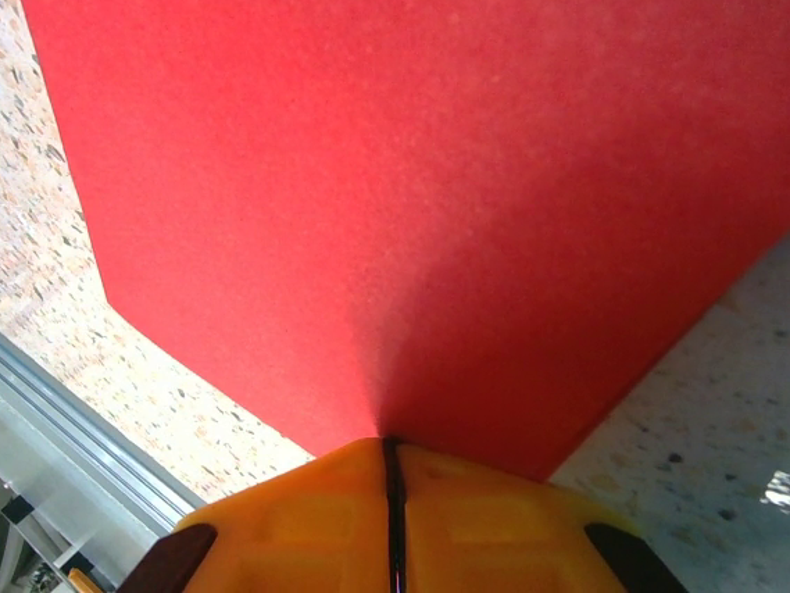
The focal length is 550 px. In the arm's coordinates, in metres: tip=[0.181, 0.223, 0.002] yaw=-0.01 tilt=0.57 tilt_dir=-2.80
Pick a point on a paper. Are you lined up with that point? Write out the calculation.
Paper: at (432, 163)
Going straight down, the gripper lands at: (400, 467)
Offset right in the image ≈ 0.005 m
Offset up in the image ≈ 0.059 m
Image right, in the arm's axes = (cos(yaw), sin(yaw)) = (cos(-0.01), sin(-0.01)) = (1.000, -0.010)
Image up, in the arm's axes = (-sin(yaw), cos(yaw)) = (0.010, 1.000)
Move = offset right × image right + offset up × image up = 0.005 × (1.000, -0.010) + 0.059 × (0.010, 1.000) = (0.006, 0.059) m
Target = tip + move = (0.181, 0.223) + (0.006, 0.059) = (0.187, 0.282) m
Distance to move = √(0.006² + 0.059²) = 0.059 m
Lined up (within 0.02 m)? 0.059 ≥ 0.02, so no
